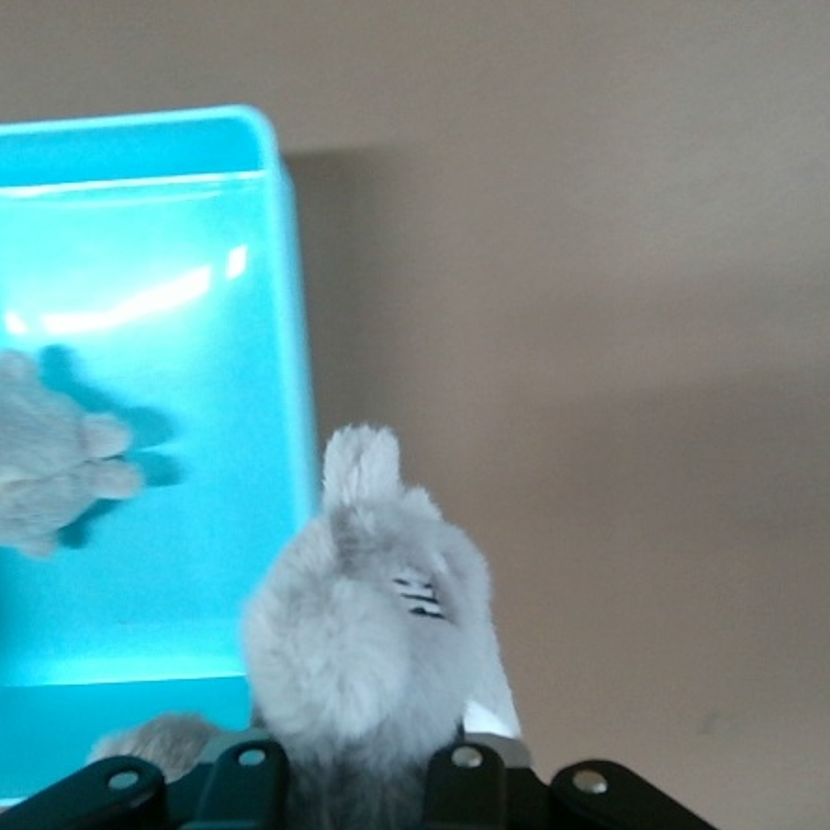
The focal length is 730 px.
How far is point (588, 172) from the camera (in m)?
0.39
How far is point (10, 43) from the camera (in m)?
0.37
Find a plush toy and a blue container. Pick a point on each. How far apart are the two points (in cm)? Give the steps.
Plush toy: at (364, 627), depth ≈ 12.1 cm
Blue container: at (118, 597), depth ≈ 44.8 cm
Difference in the image plane ≈ 18.9 cm
Depth difference = 44.8 - 12.1 = 32.7 cm
Straight-line distance = sqrt(difference in the image plane^2 + depth difference^2) = sqrt(18.9^2 + 32.7^2) = 37.8 cm
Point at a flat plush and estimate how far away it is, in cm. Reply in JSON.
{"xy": [2, 463], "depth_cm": 35.6}
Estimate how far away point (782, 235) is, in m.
0.40
